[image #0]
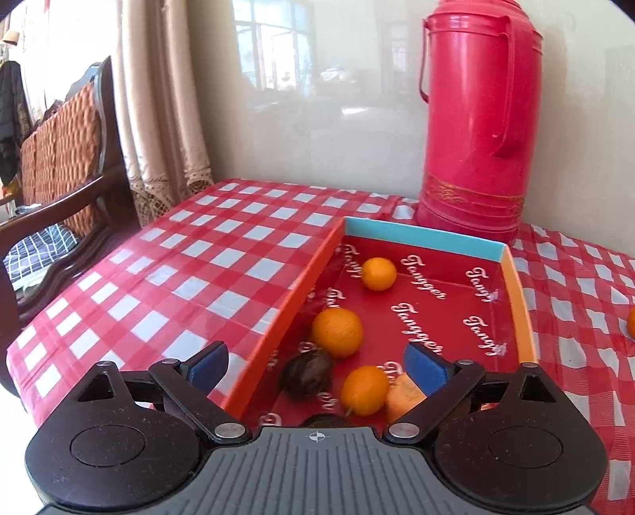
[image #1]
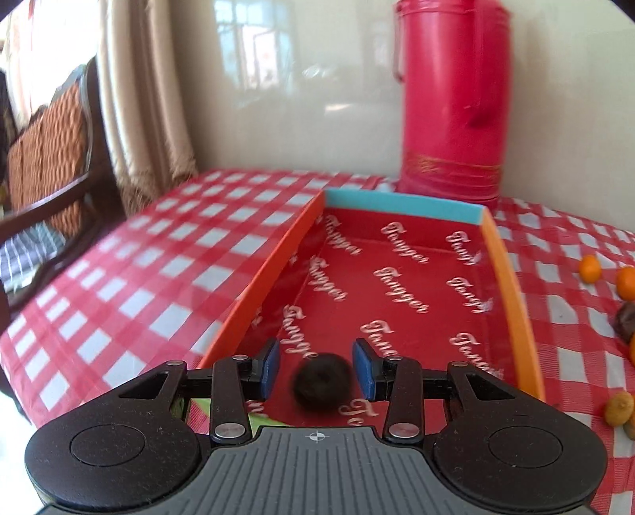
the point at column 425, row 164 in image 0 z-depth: 35 centimeters
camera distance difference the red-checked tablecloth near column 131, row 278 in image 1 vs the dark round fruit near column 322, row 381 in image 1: 12 centimeters
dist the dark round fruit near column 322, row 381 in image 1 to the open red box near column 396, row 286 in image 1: 12 centimeters
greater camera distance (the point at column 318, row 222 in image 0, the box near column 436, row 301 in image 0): The point at column 318, row 222 in image 0
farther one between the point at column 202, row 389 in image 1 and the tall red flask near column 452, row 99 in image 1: The tall red flask near column 452, row 99 in image 1
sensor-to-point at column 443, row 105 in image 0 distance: 27 centimeters
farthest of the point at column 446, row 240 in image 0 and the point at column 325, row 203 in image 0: The point at column 325, row 203 in image 0
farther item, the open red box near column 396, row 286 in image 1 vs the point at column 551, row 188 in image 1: The point at column 551, row 188 in image 1
